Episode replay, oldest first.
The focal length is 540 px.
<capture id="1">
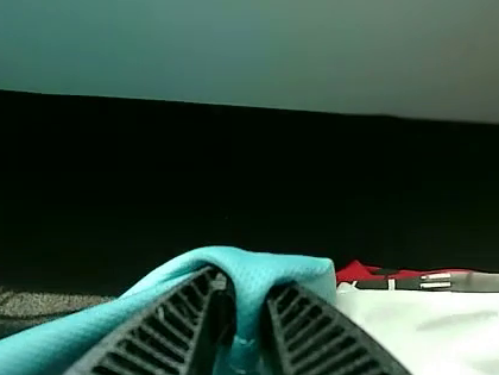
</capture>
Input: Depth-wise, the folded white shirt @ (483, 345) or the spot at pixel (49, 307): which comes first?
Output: the folded white shirt @ (483, 345)
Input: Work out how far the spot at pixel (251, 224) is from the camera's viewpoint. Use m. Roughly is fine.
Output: roughly 0.42 metres
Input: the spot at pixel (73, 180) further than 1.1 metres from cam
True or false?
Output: false
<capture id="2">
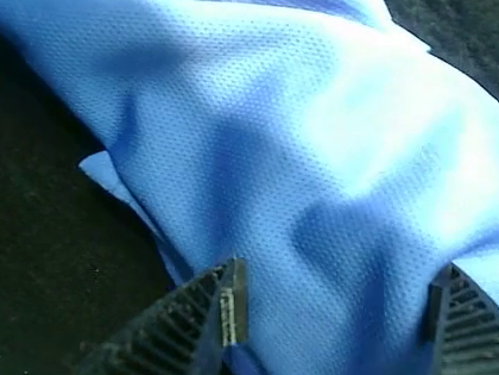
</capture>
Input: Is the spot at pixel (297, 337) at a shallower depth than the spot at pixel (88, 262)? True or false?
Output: true
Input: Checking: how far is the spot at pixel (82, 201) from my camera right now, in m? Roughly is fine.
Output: roughly 0.20 metres
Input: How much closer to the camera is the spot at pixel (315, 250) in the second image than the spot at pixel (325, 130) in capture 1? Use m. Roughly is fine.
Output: 0.33 metres
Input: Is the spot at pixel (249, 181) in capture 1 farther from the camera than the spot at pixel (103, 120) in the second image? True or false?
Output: true
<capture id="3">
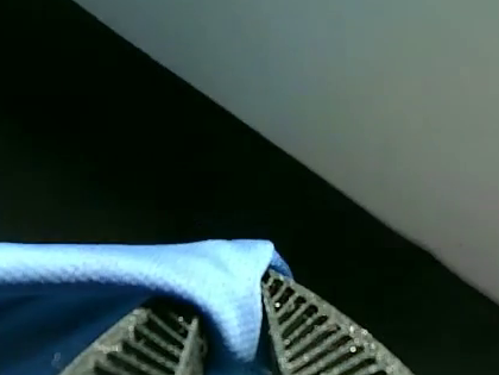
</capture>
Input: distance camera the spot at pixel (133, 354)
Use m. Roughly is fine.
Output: roughly 0.10 metres
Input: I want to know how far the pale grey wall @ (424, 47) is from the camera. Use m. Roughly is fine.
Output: roughly 0.31 metres
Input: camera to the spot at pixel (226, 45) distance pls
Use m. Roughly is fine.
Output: roughly 0.37 metres
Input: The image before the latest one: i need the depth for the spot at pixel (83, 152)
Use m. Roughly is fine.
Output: roughly 0.19 metres
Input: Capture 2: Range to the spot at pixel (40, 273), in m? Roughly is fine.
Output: roughly 0.21 metres
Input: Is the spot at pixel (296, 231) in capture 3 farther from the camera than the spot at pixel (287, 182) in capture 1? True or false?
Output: false
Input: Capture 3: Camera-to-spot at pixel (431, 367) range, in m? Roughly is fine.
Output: roughly 0.36 metres
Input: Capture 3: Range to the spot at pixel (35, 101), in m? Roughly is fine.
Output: roughly 0.34 metres
